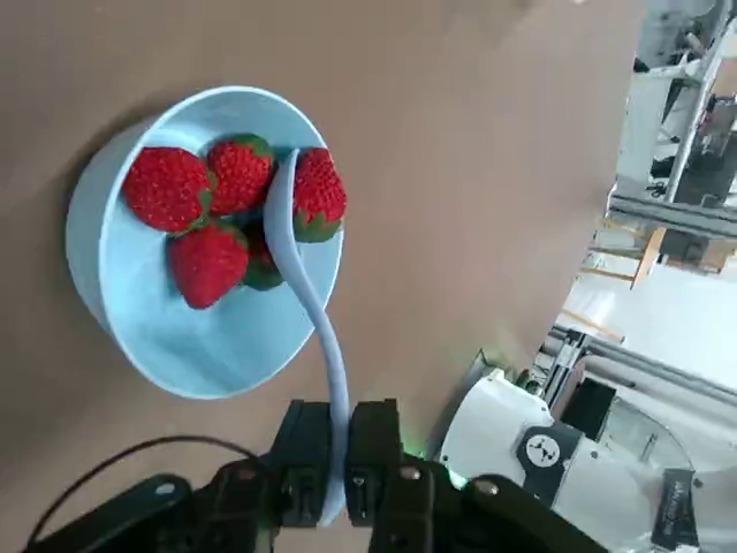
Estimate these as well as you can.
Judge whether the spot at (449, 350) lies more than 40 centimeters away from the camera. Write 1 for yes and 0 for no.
1
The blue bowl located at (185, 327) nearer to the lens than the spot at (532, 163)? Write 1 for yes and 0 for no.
1
